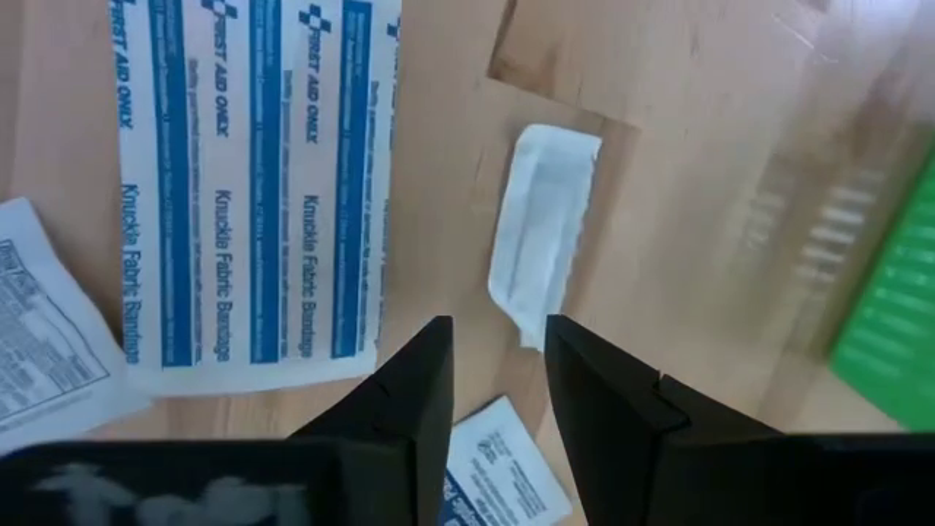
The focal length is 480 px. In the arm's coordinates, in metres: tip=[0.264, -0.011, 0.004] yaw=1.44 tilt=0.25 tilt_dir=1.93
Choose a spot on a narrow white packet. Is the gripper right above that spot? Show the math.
Narrow white packet: at (539, 224)
Spot straight below the gripper: (492, 320)
Error right in the picture ≈ 0.012 m
Error up in the picture ≈ 0.025 m
Picture right, in the arm's axes = (cos(yaw), sin(yaw)) = (cos(1.44), sin(1.44)) = (0.130, 0.991)
Picture up, in the arm's axes = (-sin(yaw), cos(yaw)) = (-0.991, 0.130)
Move = error right × picture right + error up × picture up = 0.012 × (0.130, 0.991) + 0.025 × (-0.991, 0.130) = (-0.023, 0.015) m
New position = tip + move = (0.264, -0.011) + (-0.023, 0.015) = (0.241, 0.004) m
Distance to move = √((-0.023)² + 0.015²) = 0.027 m
Lined up (within 0.02 m)? 0.027 ≥ 0.02, so no
